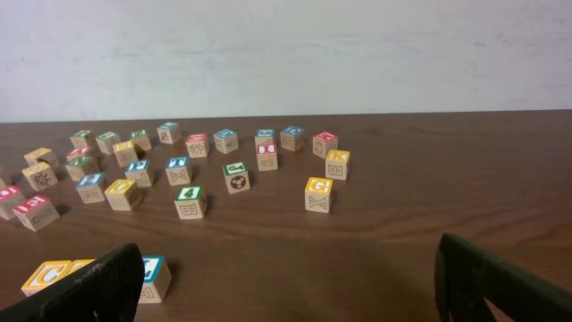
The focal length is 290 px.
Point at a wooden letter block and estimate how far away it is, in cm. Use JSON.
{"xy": [318, 187], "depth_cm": 34.7}
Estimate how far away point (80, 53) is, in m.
0.59
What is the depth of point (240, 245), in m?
0.32
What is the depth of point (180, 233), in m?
0.34
